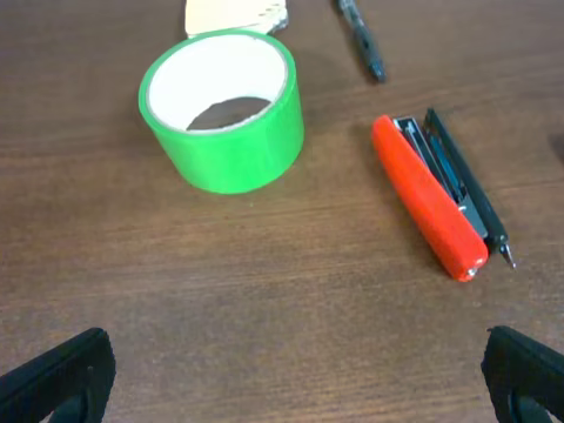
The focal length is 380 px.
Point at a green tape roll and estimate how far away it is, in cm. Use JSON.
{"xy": [226, 65], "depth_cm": 24.7}
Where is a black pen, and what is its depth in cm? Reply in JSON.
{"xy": [362, 34], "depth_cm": 28.5}
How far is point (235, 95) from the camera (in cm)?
26.9
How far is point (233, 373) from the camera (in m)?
0.181
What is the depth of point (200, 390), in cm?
17.9
